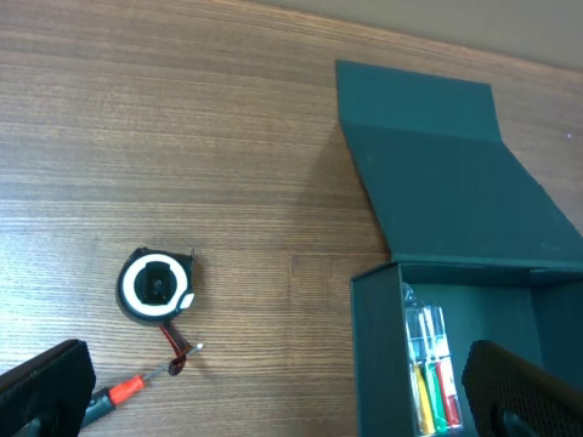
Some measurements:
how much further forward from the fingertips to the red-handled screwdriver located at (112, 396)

about 12 cm

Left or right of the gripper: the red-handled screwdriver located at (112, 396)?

left

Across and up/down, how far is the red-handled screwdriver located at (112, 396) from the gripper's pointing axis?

left: 12 cm; down: 16 cm

